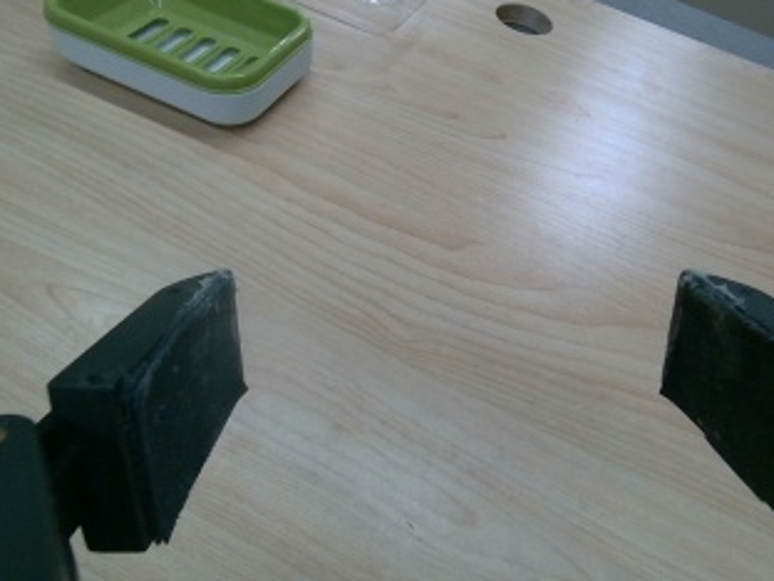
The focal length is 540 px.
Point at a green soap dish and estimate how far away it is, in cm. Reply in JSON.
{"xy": [202, 45], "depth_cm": 33.8}
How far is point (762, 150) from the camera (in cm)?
39.5
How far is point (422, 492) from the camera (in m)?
0.207
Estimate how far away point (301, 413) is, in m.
0.217
